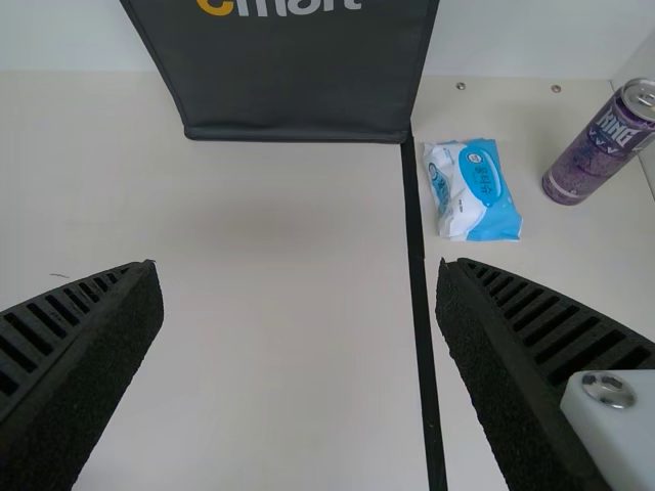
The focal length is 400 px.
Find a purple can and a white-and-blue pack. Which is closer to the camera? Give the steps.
Purple can: at (621, 130), depth: about 38.4 cm
White-and-blue pack: at (472, 194), depth: about 44.2 cm
Depths: 38.4 < 44.2
Closer: purple can
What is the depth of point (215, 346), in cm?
42.4
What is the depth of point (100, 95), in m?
0.573
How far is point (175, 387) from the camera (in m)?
0.406
